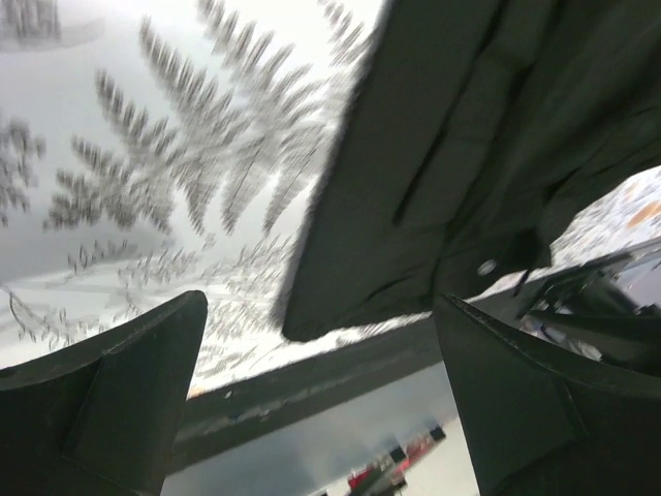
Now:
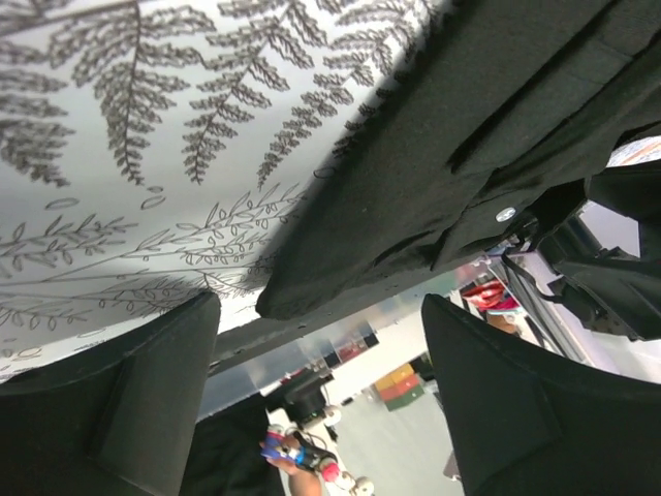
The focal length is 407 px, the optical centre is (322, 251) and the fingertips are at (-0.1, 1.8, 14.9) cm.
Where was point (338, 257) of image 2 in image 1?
[330, 289]
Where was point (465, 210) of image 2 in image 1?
[439, 260]
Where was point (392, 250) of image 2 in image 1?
[378, 288]
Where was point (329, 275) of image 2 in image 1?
[329, 305]
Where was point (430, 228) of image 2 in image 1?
[409, 274]
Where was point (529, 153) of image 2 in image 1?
[462, 208]
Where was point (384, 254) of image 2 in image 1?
[373, 292]
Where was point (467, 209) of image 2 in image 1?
[441, 259]
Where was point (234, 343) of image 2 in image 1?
[281, 391]
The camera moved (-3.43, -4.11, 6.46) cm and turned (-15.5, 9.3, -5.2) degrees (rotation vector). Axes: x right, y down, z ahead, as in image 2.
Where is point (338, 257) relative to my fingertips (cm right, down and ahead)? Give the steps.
Same point in image 1: (330, 289)
Lens distortion: small
Without the rotation = (330, 289) rotated by (15.5, -9.3, 5.2) degrees = (264, 175)
Disparity in y = 175 - 257 = -82 px
Pixels from centre = 175 - 251 = -76 px
Depth = (focal length * move down - pixels from centre * move ahead) / disparity = (407 * (-4.11) - (-76) * 6.46) / (-82) = (-1672.77 - (-490.96)) / (-82) = -1181.81 / (-82) = 14.4 cm
Right of the camera = (x - centre x) * depth / focal length = (338 - 322) * 14.4 / 407 = 0.6 cm
Down from the camera = (y - centre y) * depth / focal length = (257 - 251) * 14.4 / 407 = 0.2 cm
From the fingertips = (right, down, depth) - fingertips = (0.6, 0.2, 14.4) - (-0.1, 1.8, 14.9) = (0.7, -1.6, -0.5) cm
Between the fingers? maybe
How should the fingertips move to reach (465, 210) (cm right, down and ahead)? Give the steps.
Same point in image 1: (439, 260)
Lens distortion: small
Without the rotation = (439, 260) rotated by (15.5, -9.3, 5.2) degrees = (376, 157)
Disparity in x = 376 - 465 = -89 px
Pixels from centre = 376 - 322 = 54 px
Depth = (focal length * move right - pixels from centre * move ahead) / disparity = (407 * (-3.43) - 54 * 6.46) / (-89) = (-1396.01 - 348.84) / (-89) = -1744.85 / (-89) = 19.6 cm
Right of the camera = (x - centre x) * depth / focal length = (465 - 322) * 19.6 / 407 = 6.9 cm
Down from the camera = (y - centre y) * depth / focal length = (210 - 251) * 19.6 / 407 = -2.0 cm
From the fingertips = (right, down, depth) - fingertips = (6.9, -2.0, 19.6) - (-0.1, 1.8, 14.9) = (7.0, -3.8, 4.7) cm
Between the fingers? no
